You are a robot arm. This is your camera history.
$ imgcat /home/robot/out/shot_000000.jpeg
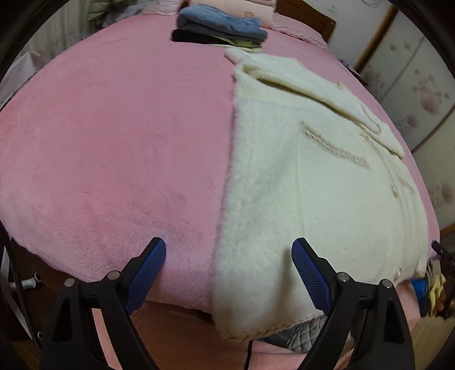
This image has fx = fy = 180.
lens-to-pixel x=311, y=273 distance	8.0 cm.
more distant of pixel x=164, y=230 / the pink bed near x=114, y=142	The pink bed near x=114, y=142.
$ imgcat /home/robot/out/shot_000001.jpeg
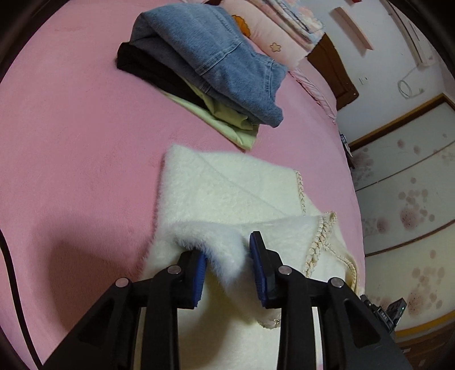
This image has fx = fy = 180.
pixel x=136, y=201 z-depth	14.1 cm.
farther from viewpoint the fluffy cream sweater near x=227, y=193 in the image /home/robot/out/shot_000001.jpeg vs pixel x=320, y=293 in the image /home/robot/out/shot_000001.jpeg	The fluffy cream sweater near x=227, y=193 in the image /home/robot/out/shot_000001.jpeg.
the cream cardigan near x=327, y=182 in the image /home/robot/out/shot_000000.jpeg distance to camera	16.0 cm.
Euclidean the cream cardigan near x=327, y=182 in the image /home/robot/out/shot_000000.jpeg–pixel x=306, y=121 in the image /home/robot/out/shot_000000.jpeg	8.1 cm.
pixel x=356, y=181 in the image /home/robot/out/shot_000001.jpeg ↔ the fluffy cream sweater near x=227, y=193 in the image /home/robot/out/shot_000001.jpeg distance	193.7 cm.
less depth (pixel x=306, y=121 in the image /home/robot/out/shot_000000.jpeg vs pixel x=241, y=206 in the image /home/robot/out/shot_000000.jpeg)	Pixel x=241, y=206 in the image /home/robot/out/shot_000000.jpeg.
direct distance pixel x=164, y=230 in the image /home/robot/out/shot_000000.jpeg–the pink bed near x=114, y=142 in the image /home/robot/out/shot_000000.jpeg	11.8 cm.
